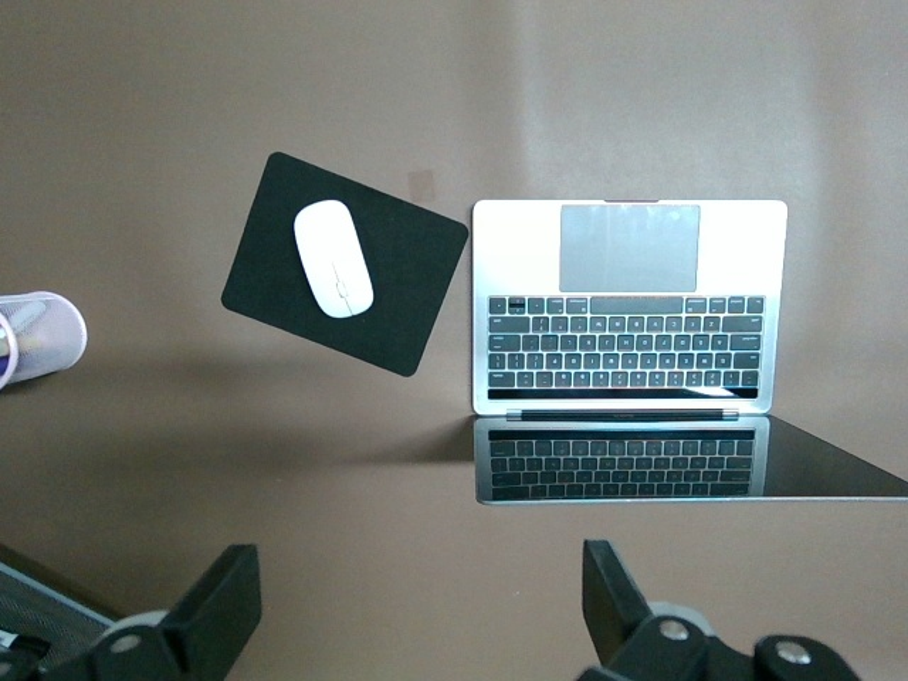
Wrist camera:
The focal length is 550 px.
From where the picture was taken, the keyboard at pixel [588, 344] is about 54.5 centimetres away.
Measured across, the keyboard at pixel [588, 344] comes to 9.1 centimetres.
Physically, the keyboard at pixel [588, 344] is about 27.3 centimetres in length.
